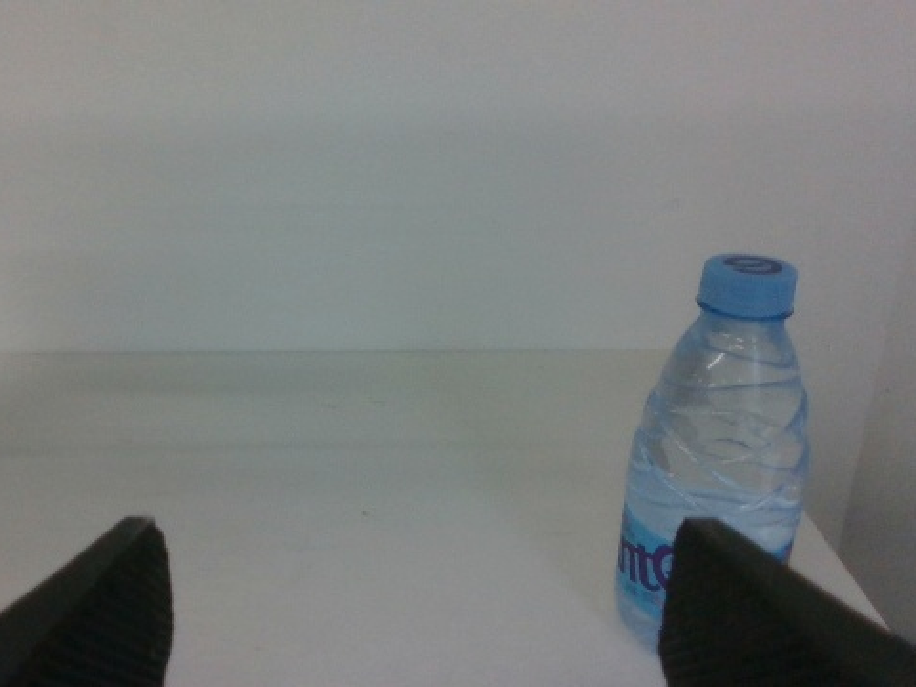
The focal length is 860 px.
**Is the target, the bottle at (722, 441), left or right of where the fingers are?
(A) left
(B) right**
(B)

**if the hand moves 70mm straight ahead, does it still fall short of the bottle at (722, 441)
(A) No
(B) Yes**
(B)

